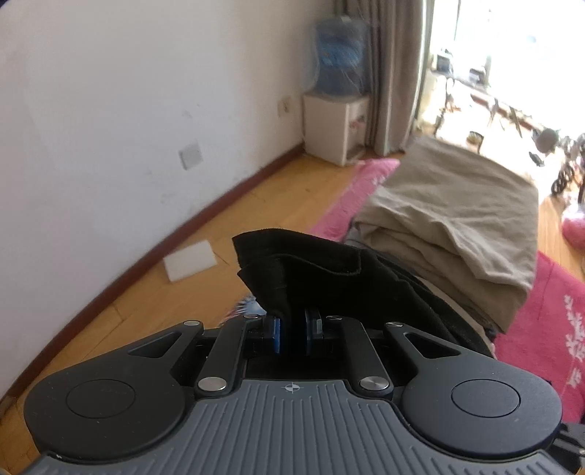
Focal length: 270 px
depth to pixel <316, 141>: 124 cm
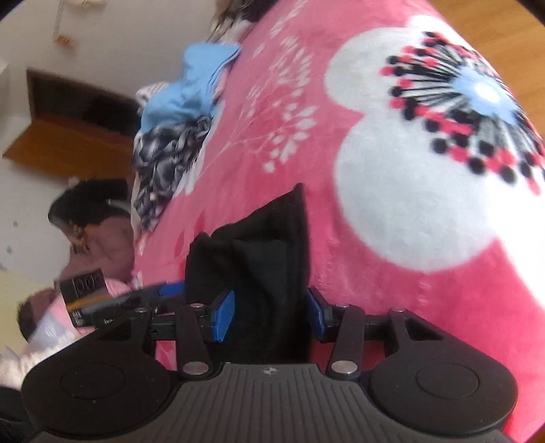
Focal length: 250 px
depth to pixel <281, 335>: 14 cm
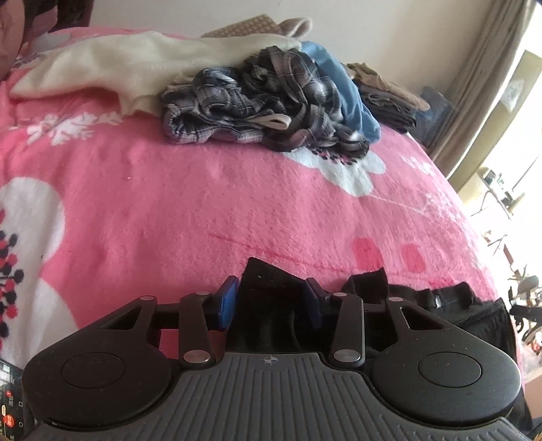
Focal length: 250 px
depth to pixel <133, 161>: 20 cm
